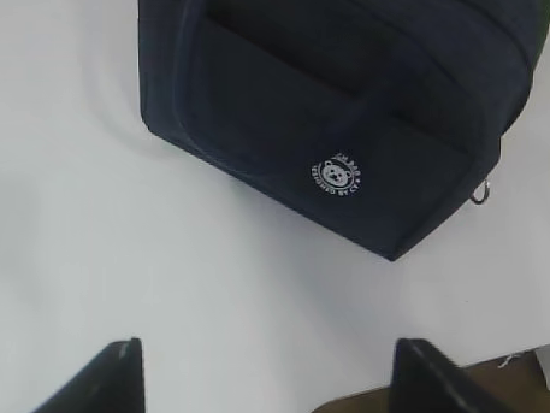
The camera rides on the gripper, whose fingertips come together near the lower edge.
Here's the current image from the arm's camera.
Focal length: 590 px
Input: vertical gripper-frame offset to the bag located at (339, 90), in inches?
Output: Should be 1.0 inches up.
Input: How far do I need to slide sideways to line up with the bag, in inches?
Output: I'd say 1.7 inches right.
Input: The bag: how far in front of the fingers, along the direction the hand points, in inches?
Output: Something like 9.7 inches.
